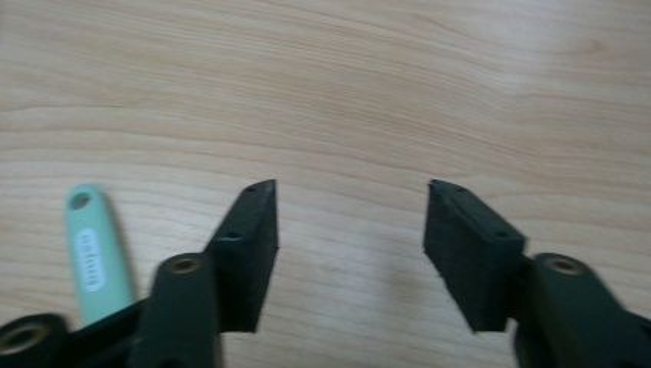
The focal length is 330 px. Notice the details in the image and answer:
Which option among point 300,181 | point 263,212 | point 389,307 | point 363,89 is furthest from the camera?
point 363,89

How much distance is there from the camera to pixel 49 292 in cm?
12.1

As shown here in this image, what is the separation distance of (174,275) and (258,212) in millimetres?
23

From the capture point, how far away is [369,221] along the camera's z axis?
132 millimetres

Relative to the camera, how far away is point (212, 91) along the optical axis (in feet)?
0.531

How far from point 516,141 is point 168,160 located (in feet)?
0.506

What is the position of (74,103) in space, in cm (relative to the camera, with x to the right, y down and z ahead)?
(-12.0, -3.9, 15.9)

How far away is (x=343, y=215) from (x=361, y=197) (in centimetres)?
1.1

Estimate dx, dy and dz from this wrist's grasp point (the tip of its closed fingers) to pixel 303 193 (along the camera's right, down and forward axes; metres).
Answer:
(-0.018, -0.002, 0.026)

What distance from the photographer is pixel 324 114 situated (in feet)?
0.510

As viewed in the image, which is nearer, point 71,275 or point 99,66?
point 71,275

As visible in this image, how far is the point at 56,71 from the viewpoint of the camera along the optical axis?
168 millimetres

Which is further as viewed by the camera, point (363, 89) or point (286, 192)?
point (363, 89)

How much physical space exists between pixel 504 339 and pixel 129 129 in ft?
0.571

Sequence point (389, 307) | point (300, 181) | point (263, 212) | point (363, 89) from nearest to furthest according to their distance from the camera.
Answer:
point (263, 212), point (389, 307), point (300, 181), point (363, 89)

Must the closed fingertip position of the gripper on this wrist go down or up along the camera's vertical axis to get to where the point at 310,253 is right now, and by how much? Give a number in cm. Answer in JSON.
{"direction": "down", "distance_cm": 2.0}

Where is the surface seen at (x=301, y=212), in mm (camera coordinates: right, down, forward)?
(-9, 12, 134)

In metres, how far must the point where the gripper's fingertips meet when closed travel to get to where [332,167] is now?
0.034

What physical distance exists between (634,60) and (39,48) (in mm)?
309

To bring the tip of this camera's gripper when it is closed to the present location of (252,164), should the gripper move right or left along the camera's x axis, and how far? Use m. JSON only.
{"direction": "left", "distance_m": 0.040}

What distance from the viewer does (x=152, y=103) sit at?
0.159 meters

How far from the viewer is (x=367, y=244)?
0.128 meters

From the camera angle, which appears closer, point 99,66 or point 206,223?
point 206,223

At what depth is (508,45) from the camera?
17.4 cm

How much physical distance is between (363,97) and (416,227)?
0.221 feet

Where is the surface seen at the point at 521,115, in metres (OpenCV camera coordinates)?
(0.091, -0.032, 0.154)

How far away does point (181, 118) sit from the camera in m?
0.155
